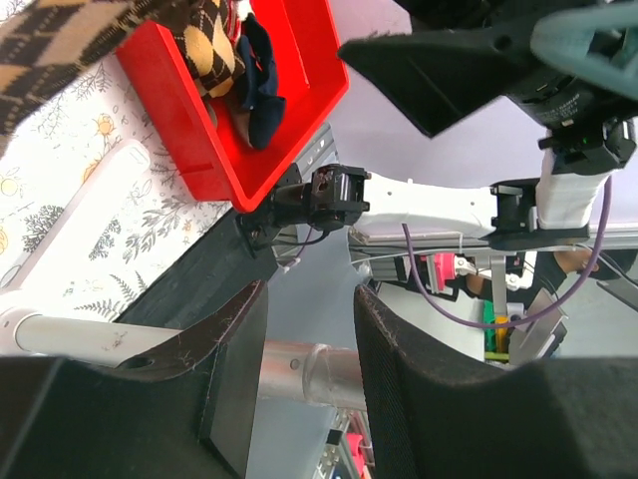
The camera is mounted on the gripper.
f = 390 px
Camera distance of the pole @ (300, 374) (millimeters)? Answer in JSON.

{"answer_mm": 148}

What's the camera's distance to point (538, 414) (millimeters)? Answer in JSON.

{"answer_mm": 32}

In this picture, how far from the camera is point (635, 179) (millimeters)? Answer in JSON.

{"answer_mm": 646}

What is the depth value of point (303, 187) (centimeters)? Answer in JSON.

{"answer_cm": 56.2}

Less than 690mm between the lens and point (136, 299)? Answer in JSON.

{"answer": true}

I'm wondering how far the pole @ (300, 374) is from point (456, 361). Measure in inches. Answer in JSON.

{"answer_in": 3.3}

